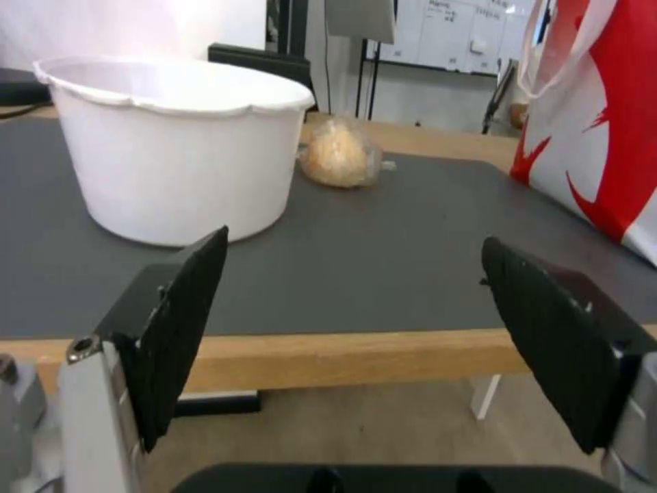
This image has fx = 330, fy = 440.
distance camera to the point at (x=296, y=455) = 103.8 cm
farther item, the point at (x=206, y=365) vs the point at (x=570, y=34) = the point at (x=570, y=34)
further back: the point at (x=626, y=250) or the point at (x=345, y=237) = the point at (x=626, y=250)
